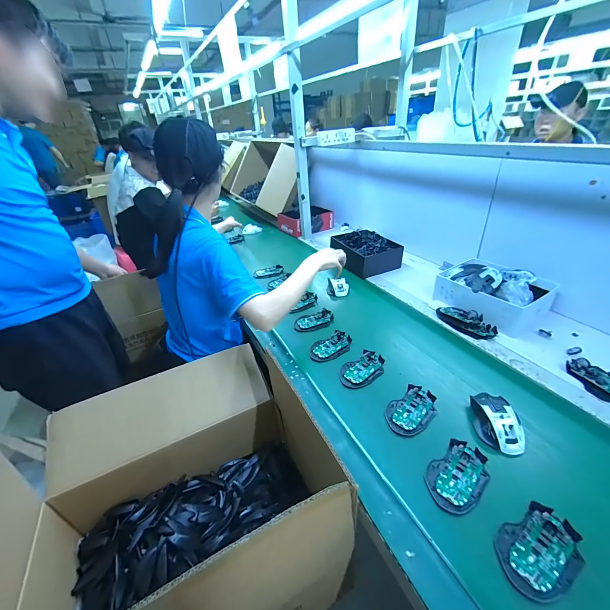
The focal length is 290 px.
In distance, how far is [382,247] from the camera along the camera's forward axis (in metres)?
1.060

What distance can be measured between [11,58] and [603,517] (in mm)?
1422

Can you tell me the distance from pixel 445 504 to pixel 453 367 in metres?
0.299

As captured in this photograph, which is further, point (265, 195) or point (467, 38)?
point (265, 195)

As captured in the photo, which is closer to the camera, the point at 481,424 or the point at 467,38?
the point at 481,424

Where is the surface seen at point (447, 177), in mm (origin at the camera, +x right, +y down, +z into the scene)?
(508, -456, 1040)

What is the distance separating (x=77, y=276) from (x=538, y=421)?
1152 millimetres

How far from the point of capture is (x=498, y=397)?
0.558 metres

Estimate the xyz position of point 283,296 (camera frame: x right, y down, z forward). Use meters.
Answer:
(-0.052, -0.022, 0.714)

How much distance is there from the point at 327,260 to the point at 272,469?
1.878 feet

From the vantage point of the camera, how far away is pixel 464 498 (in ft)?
1.399

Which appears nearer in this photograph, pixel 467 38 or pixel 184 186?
pixel 184 186

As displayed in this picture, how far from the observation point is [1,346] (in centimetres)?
70.8

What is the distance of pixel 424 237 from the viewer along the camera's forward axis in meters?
1.203

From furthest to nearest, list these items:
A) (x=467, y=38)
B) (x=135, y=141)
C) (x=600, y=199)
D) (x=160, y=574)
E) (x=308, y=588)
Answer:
(x=135, y=141) → (x=467, y=38) → (x=600, y=199) → (x=160, y=574) → (x=308, y=588)

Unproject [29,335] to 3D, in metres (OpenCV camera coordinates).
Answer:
(-0.671, 0.074, 0.710)

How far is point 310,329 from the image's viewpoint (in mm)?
805

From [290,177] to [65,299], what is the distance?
1.136 meters

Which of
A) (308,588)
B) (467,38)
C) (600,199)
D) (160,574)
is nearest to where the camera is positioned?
(308,588)

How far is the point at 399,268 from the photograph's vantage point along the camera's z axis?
1096 mm

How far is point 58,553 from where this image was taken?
1.843 feet

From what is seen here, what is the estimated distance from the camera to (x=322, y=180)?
159.8 cm

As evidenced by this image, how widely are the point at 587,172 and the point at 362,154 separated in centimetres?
88.6
